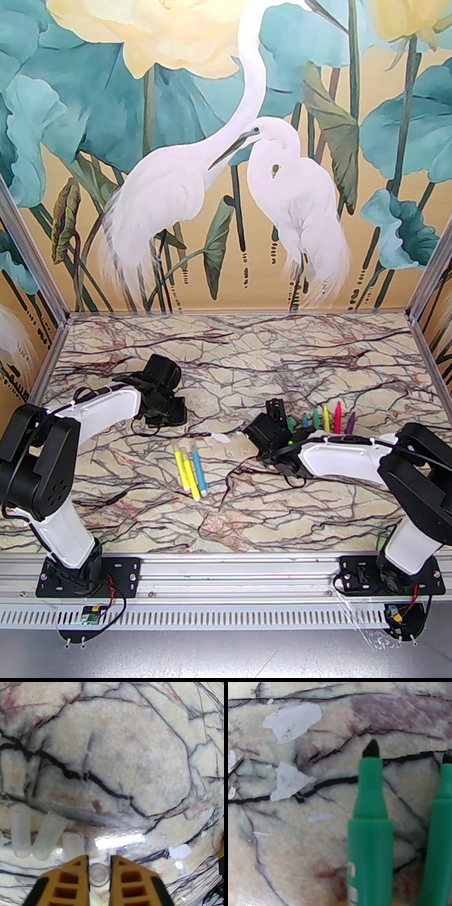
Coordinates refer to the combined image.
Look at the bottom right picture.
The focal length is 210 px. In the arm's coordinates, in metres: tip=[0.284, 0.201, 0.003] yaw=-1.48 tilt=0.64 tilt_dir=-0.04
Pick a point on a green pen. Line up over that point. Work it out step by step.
Green pen: pixel (370, 828)
Spot straight below the gripper: (375, 892)
Offset right in the image ≈ -0.005 m
Offset up in the image ≈ 0.033 m
Image right, in the arm's axes = (cos(yaw), sin(yaw)) = (cos(-1.48), sin(-1.48)) = (0.091, -0.996)
Image up, in the arm's axes = (-sin(yaw), cos(yaw)) = (0.996, 0.091)
Move = offset right * image right + offset up * image up = -0.005 * (0.091, -0.996) + 0.033 * (0.996, 0.091) = (0.032, 0.008) m
Target = tip + move = (0.284, 0.201) + (0.032, 0.008) = (0.316, 0.209) m
Distance to move = sqrt(0.032^2 + 0.008^2) = 0.033 m
Already lined up (within 0.02 m)? 0.033 >= 0.02, so no
